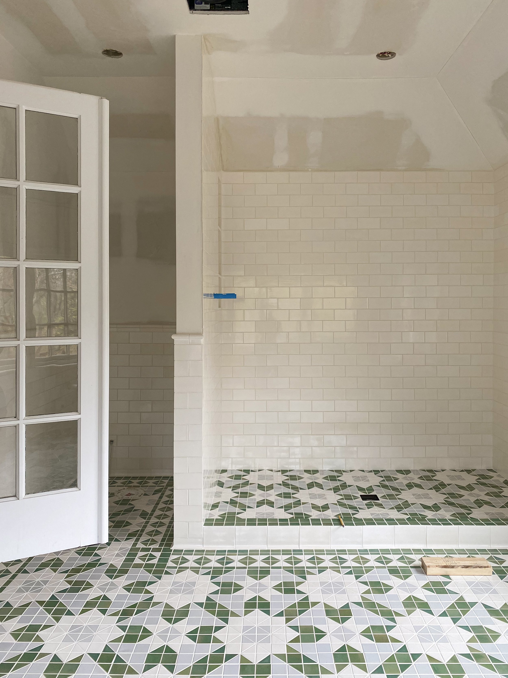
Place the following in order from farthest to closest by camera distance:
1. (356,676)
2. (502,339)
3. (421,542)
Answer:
(502,339)
(421,542)
(356,676)

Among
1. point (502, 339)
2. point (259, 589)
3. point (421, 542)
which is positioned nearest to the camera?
point (259, 589)

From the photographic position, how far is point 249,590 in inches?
98.6

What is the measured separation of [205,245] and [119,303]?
52.3 inches

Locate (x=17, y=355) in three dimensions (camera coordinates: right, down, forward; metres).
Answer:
(-1.10, 0.08, 2.37)

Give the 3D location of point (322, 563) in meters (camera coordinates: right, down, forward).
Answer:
(0.38, 1.23, 2.81)

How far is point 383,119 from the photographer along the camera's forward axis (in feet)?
12.0

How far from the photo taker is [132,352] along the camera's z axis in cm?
410

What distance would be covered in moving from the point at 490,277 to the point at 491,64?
1662mm

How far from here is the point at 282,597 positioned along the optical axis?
96.3 inches

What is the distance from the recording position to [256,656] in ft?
6.66

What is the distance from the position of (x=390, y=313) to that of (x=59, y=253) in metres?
2.62

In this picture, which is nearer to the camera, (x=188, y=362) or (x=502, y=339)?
(x=188, y=362)

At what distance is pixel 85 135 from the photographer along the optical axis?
2.49 meters

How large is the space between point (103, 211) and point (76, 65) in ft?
4.52

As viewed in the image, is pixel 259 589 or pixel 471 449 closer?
pixel 259 589

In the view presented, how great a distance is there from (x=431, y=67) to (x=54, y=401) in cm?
302

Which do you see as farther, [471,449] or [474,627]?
[471,449]

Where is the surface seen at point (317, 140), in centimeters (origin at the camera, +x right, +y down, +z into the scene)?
(47, -148, 380)

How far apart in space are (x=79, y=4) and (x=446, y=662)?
3.47m

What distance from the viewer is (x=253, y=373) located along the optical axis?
4102 millimetres

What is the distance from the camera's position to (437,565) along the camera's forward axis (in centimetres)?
270

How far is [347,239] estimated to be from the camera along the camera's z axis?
4.09 metres
